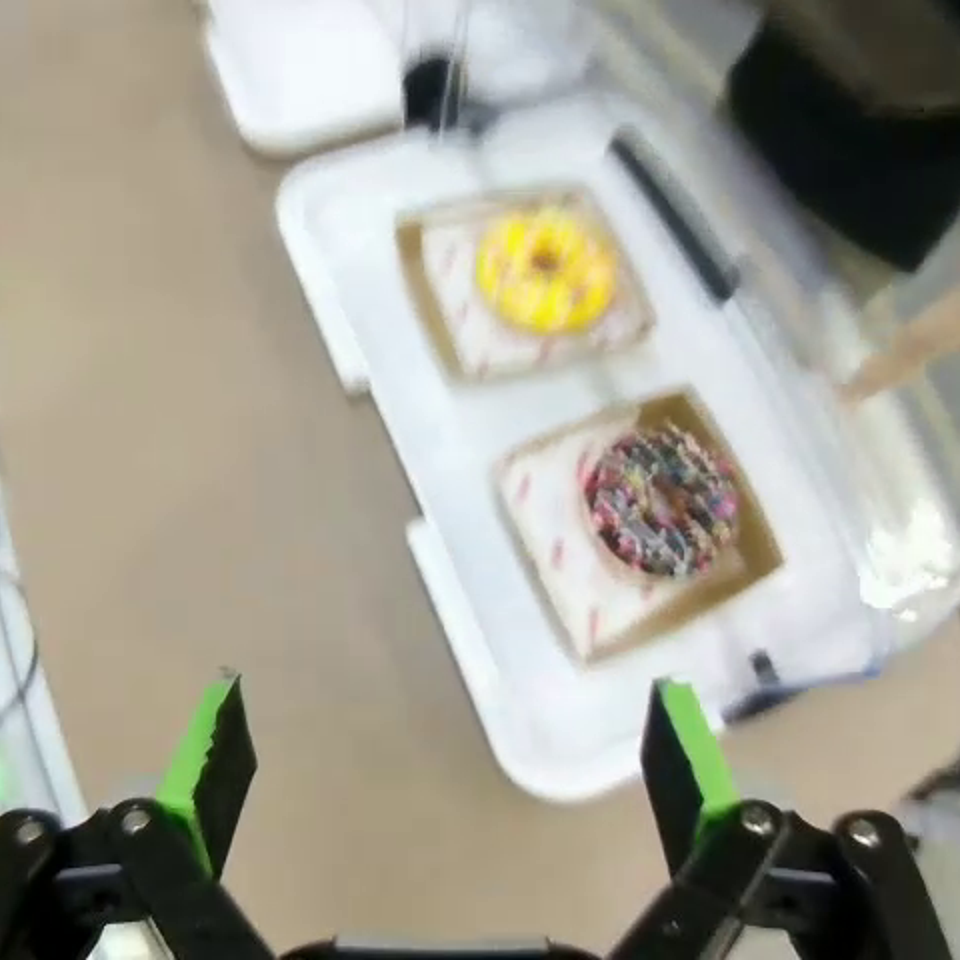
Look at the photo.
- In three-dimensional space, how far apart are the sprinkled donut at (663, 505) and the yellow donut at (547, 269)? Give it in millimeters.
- approximately 172 mm
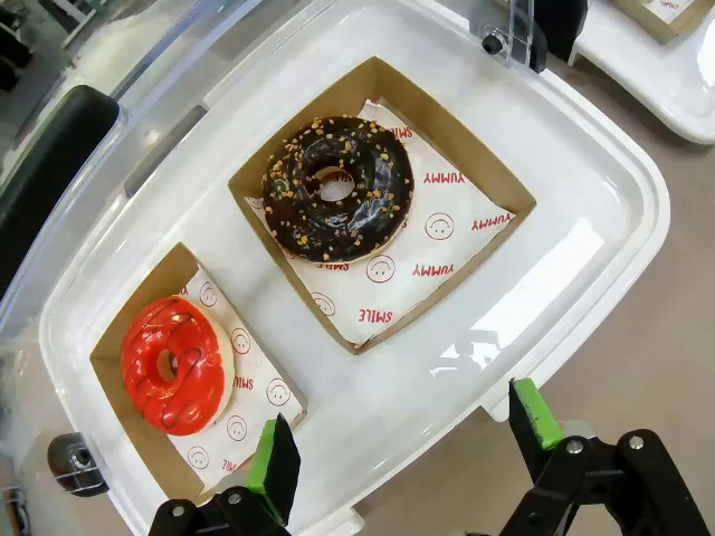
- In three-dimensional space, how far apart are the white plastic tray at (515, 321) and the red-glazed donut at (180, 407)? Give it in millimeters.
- approximately 214 mm
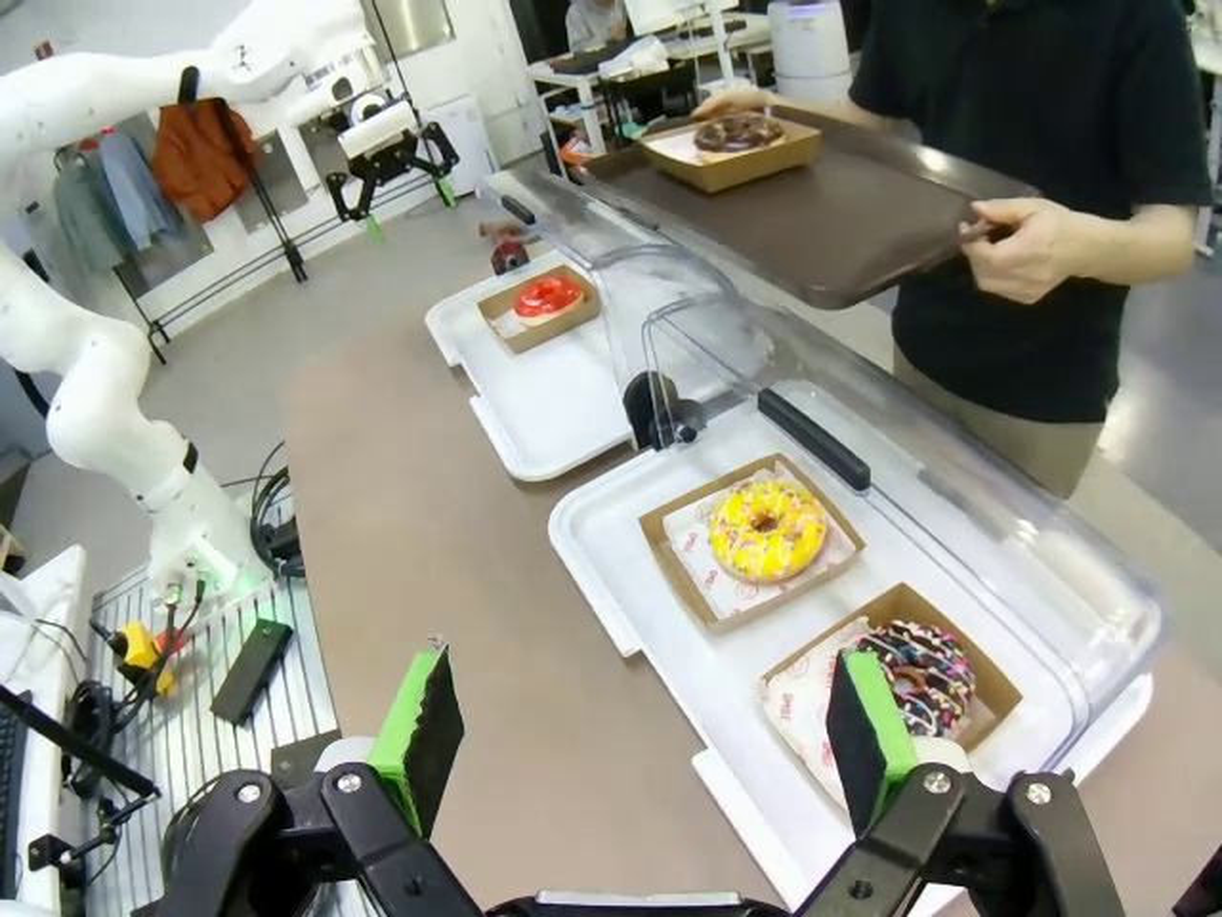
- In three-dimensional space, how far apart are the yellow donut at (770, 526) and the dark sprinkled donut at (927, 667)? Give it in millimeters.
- approximately 179 mm
